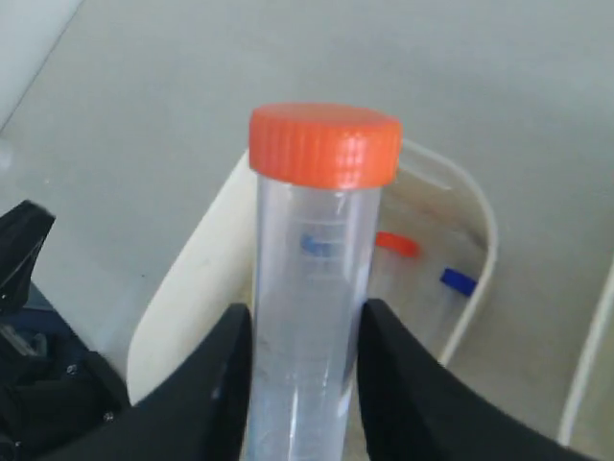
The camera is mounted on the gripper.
deeper object, the spot at pixel column 392, row 248 vs the orange-capped tube at column 312, row 288:
The spot at pixel column 392, row 248.
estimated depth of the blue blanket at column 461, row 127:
Not in frame.
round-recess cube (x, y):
Not visible.
straight-line distance the spot at pixel column 439, row 46 to the spot at pixel column 366, row 133:
39.7 centimeters.
camera depth of the spot at pixel column 519, row 89:
41.1 centimeters.
